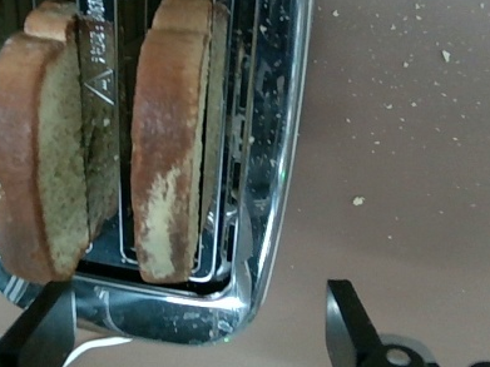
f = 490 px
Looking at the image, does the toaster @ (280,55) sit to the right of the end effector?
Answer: yes
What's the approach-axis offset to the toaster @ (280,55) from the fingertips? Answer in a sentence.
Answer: The fingertips would draw level with the toaster @ (280,55) after a forward move of 1.6 cm.
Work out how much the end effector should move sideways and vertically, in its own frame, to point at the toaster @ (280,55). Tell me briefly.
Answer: It's 2.8 cm right and 8.1 cm up.
